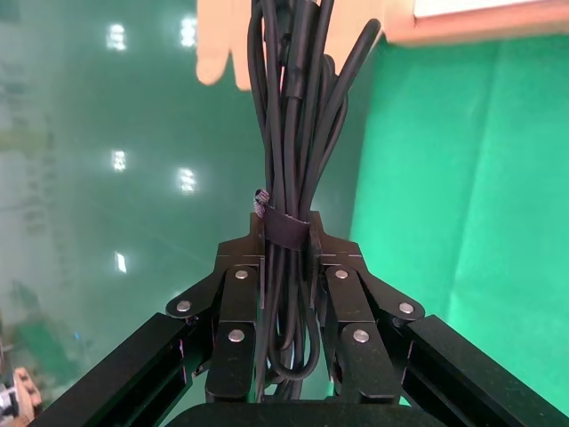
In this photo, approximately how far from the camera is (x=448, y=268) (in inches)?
14.56

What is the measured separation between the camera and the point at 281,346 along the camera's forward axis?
16.0 centimetres

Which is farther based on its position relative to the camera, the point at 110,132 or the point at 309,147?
the point at 110,132

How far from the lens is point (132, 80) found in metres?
0.604

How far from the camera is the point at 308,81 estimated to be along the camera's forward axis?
0.455 feet

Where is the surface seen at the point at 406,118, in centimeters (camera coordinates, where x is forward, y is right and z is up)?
(36.7, 11.3, 8.8)

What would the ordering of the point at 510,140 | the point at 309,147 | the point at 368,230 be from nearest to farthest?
the point at 309,147 < the point at 510,140 < the point at 368,230

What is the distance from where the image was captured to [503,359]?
356 mm

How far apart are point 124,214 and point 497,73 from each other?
0.629m

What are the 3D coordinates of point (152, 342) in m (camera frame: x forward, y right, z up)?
(0.092, -0.032, -0.032)

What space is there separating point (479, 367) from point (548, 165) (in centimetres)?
28.1

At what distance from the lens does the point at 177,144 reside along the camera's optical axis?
0.574 meters

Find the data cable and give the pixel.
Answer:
[300,133]

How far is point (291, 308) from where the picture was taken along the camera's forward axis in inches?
6.22

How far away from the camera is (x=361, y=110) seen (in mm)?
393

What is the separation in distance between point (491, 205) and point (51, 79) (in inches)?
34.01

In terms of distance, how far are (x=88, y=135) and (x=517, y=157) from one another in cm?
72.3
